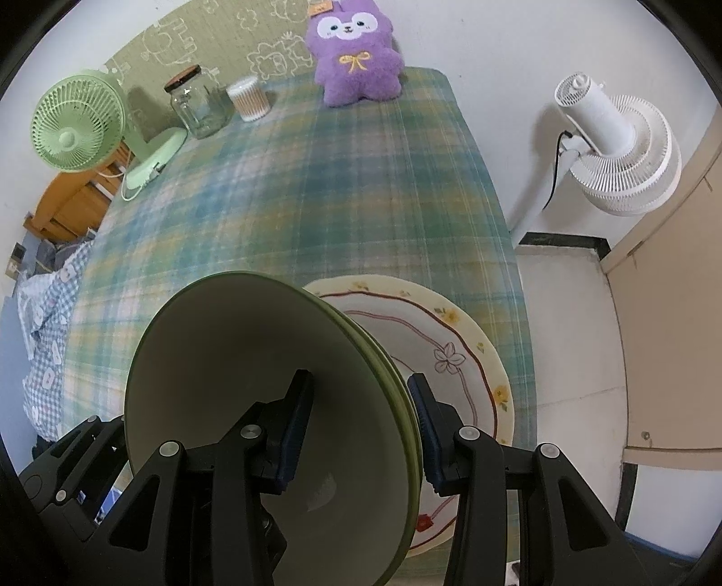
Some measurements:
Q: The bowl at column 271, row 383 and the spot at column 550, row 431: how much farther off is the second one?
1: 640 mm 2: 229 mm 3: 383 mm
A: 1
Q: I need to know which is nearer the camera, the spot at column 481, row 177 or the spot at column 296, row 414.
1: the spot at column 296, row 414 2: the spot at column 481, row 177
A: 1
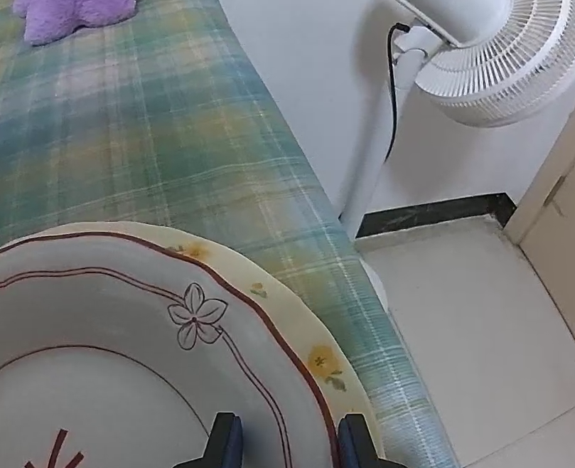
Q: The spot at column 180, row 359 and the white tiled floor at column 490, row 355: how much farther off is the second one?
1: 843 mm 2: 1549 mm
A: 1
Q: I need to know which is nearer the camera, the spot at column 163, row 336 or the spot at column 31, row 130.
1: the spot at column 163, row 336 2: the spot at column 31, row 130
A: 1
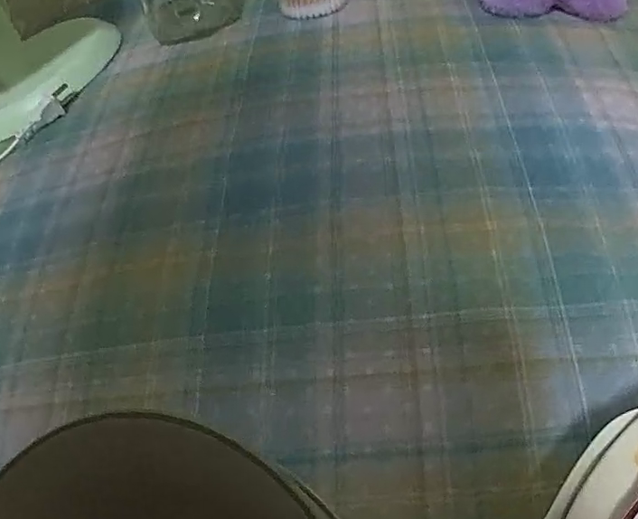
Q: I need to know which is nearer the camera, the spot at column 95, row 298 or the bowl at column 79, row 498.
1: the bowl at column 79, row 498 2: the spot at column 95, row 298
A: 1
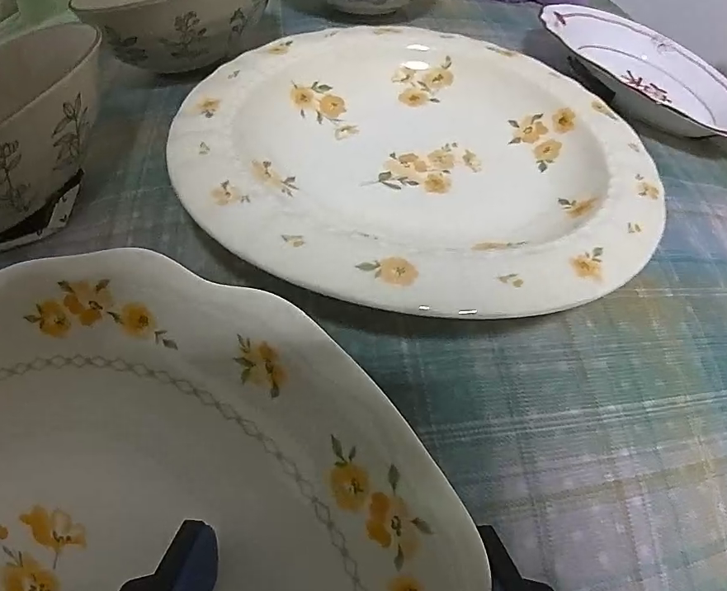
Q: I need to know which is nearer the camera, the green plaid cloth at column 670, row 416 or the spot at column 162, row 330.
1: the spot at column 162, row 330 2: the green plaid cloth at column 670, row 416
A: 1
